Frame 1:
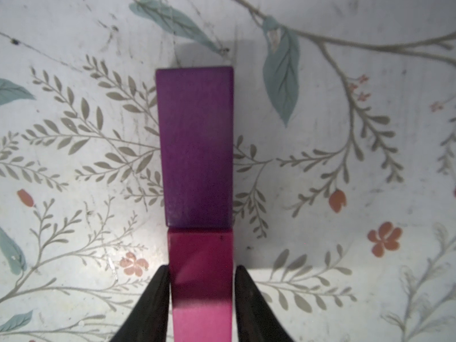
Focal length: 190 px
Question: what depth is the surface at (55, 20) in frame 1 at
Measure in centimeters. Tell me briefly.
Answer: Around 7.1 cm.

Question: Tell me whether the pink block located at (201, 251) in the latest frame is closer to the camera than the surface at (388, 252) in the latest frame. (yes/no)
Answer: yes

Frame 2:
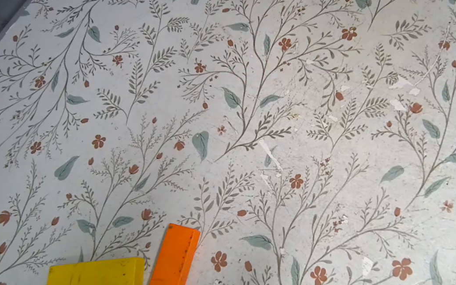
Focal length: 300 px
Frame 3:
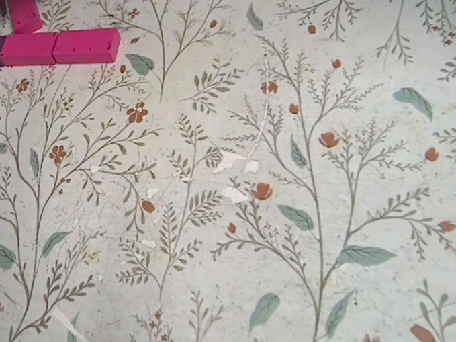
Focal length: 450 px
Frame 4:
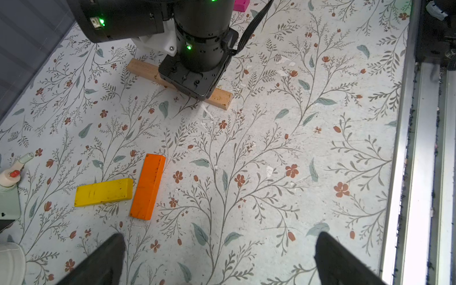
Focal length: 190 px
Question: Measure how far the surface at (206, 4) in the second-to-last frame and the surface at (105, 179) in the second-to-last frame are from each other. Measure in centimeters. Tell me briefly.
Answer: Somewhere around 17.8 cm.

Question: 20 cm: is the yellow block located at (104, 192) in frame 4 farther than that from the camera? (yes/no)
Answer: yes

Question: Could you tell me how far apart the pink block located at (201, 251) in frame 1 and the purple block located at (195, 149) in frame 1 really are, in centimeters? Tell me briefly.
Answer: Roughly 4.1 cm.

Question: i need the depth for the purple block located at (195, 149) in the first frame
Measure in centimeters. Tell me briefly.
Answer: Around 7.4 cm.

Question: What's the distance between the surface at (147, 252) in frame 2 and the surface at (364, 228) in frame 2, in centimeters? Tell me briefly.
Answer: Estimated: 21.2 cm.

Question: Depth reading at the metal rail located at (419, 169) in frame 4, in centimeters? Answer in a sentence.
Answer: The metal rail located at (419, 169) in frame 4 sits about 25.5 cm away.

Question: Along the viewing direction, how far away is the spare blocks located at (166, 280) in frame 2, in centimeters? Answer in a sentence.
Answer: It's roughly 27.5 cm from the lens.

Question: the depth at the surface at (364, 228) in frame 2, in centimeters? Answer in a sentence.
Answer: The depth is 24.9 cm.

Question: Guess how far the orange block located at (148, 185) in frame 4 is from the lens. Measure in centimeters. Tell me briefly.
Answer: Around 28.5 cm.

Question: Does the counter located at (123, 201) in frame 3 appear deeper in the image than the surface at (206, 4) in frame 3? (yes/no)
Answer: no

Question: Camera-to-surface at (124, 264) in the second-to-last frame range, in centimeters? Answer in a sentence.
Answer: That's 32.3 cm.

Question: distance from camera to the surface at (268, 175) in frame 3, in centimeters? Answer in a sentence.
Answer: The camera is 34.3 cm from the surface at (268, 175) in frame 3.

